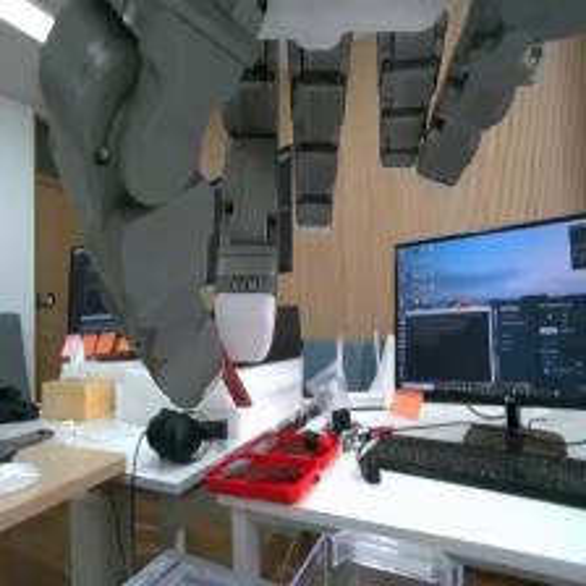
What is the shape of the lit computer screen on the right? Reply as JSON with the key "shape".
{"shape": "rectangular"}
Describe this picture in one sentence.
A grey robotic hand hangs over an office workspace with white desks, a red tray of items, a pair of black headphones, a keyboard and a lit computer monitor.
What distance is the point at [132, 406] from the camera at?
50.6 in
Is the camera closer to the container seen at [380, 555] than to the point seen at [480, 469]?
yes
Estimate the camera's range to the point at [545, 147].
88.4 in
